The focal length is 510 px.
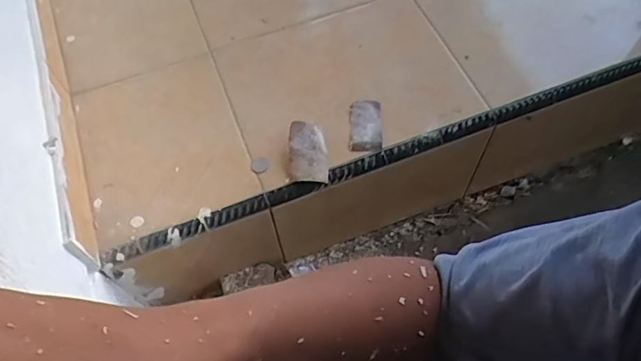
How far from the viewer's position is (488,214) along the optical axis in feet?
3.448

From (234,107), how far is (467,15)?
0.476 m

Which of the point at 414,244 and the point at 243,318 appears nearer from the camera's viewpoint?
the point at 243,318

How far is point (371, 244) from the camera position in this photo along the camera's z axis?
1025mm

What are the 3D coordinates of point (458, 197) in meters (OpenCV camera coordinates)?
(0.282, 0.035, 1.045)

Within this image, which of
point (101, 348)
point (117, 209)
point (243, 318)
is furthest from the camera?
point (117, 209)

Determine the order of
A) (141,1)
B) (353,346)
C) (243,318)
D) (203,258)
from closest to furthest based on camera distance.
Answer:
(243,318)
(353,346)
(203,258)
(141,1)

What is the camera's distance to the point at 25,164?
62.0 centimetres

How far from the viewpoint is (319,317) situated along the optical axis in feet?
0.868

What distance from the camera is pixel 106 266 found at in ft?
2.452

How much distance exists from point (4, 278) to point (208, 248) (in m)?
0.379

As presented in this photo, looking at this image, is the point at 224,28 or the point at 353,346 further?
the point at 224,28

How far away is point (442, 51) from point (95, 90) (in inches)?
24.46

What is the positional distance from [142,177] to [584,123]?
2.589ft

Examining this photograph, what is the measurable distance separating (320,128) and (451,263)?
0.526 metres

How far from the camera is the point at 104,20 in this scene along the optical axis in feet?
3.140

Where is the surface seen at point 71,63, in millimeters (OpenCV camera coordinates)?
(-443, -208, 911)

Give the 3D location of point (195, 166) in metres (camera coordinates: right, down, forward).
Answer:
(-0.200, -0.023, 0.818)

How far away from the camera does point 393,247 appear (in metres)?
1.033

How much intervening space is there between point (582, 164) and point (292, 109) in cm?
65.8

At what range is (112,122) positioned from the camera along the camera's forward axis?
33.30 inches

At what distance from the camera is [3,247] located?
0.502 meters

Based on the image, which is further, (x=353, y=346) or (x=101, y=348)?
(x=353, y=346)
